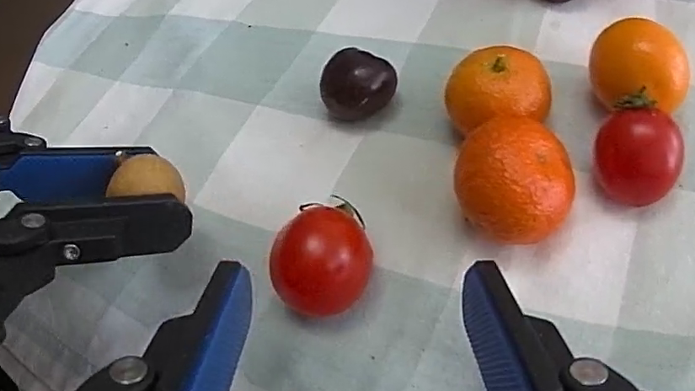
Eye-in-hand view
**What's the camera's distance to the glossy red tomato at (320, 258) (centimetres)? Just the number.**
14.1

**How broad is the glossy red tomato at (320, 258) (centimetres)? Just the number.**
3.0

